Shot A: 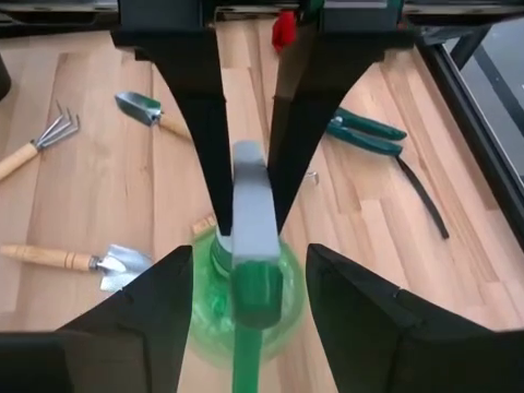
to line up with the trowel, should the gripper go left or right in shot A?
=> left
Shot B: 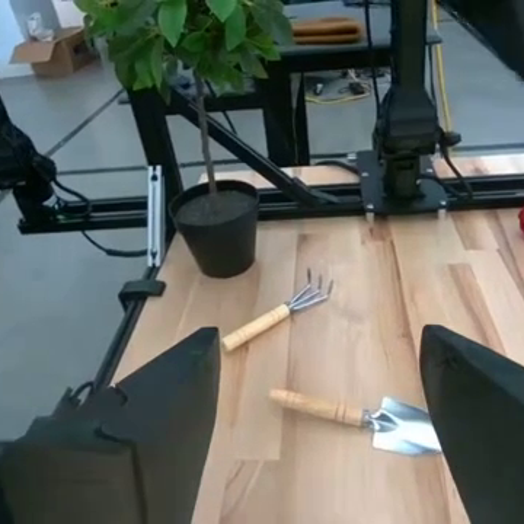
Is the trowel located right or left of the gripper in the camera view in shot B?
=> right
